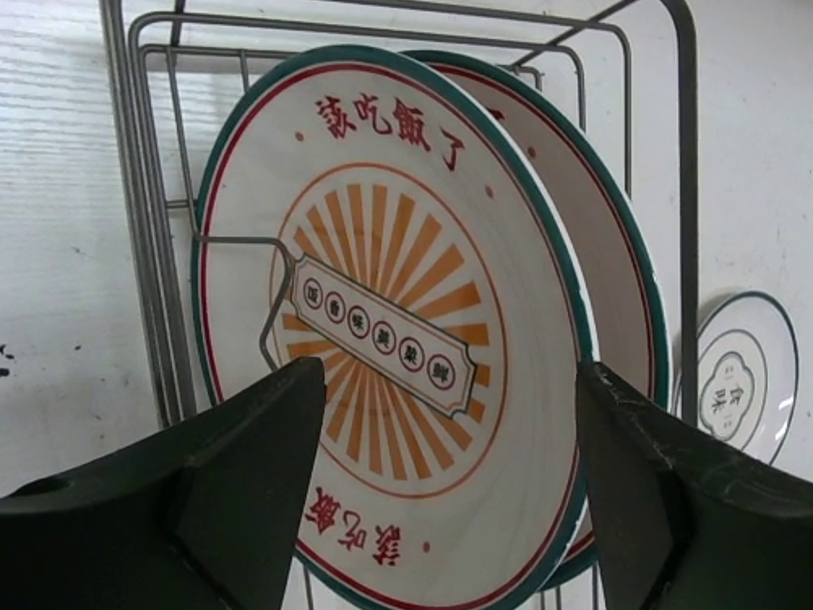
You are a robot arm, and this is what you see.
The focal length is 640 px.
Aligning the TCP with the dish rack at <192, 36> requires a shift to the left.
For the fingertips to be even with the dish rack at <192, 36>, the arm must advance 0.185m.
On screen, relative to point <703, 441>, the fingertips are higher.
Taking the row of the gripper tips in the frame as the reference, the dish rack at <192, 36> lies above it.
